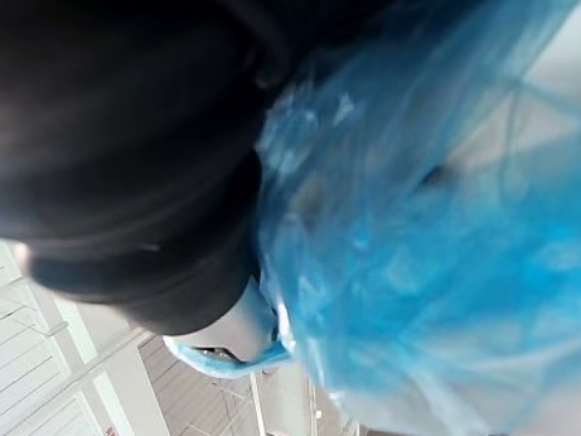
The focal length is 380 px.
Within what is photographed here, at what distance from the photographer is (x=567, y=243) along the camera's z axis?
0.144 metres

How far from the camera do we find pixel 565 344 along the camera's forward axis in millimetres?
147

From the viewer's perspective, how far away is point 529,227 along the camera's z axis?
0.485ft

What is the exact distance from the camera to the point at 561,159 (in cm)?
14.6

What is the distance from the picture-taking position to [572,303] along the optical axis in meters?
0.146

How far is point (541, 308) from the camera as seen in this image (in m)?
0.148

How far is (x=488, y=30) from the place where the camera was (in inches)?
5.76

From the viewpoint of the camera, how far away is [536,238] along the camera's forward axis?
14.7cm

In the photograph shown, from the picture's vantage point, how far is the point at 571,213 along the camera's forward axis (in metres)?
0.141
